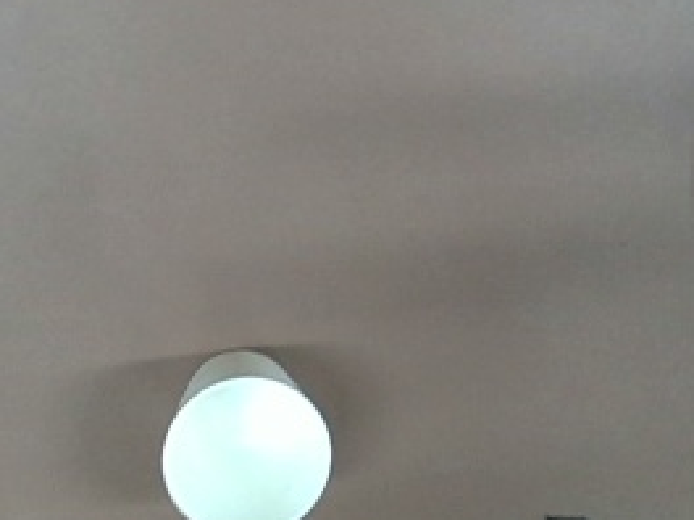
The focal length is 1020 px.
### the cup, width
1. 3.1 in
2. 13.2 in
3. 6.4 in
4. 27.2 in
1

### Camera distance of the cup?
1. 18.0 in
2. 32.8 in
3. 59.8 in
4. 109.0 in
1

